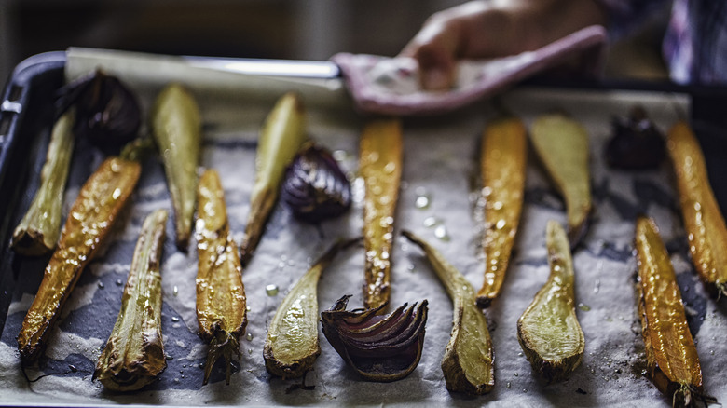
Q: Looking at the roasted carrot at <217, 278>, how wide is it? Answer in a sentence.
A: I'd put it at 1.0 inches.
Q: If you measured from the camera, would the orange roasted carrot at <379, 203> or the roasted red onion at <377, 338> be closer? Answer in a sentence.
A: It's the roasted red onion.
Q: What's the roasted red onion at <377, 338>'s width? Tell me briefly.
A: roughly 2.1 inches
